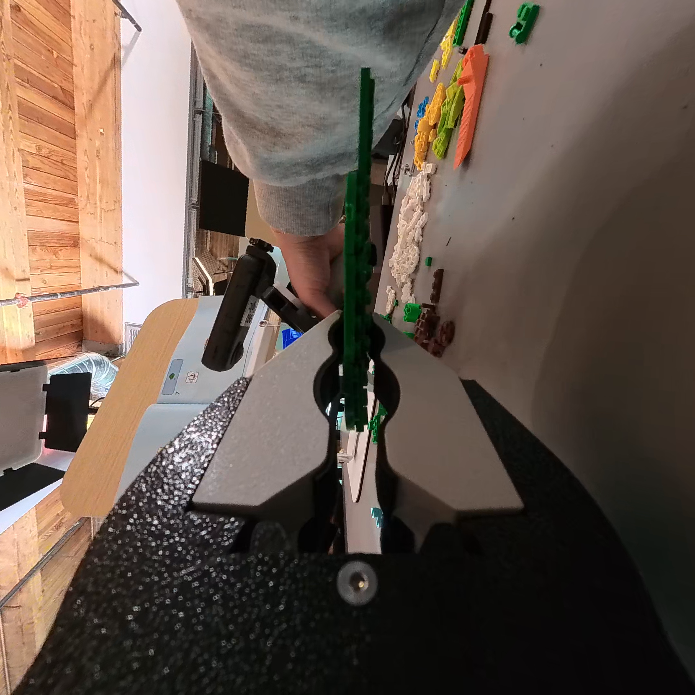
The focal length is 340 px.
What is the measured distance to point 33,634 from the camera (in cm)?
339.8

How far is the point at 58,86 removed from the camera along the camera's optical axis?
3114 millimetres

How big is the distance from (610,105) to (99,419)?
594mm

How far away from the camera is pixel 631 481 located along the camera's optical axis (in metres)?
0.080

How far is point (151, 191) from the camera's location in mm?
3632

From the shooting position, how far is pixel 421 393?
0.090 meters

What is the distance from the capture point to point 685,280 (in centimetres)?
7.5

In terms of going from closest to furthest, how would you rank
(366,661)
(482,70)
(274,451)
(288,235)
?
1. (366,661)
2. (274,451)
3. (482,70)
4. (288,235)

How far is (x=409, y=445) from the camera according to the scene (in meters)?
0.075

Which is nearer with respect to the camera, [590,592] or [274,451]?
[590,592]

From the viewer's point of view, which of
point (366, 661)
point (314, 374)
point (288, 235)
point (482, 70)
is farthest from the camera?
point (288, 235)

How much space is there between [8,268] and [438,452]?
3564 millimetres

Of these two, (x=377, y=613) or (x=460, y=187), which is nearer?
(x=377, y=613)

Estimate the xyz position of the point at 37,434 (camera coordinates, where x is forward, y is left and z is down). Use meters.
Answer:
(0.702, 0.634, 0.179)

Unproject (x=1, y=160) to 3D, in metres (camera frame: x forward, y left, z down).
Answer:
(2.357, 2.366, -1.279)

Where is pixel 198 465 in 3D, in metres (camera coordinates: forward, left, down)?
(0.071, 0.031, 0.025)

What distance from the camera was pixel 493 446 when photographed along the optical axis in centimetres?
7.5

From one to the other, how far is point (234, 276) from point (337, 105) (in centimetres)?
21.1

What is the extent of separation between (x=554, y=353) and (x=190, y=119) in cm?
442.3

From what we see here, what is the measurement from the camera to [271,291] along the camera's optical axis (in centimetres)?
30.1

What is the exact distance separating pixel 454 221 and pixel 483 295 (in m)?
0.085

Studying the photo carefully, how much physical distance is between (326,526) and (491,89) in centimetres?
52.1

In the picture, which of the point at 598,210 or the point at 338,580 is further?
the point at 598,210
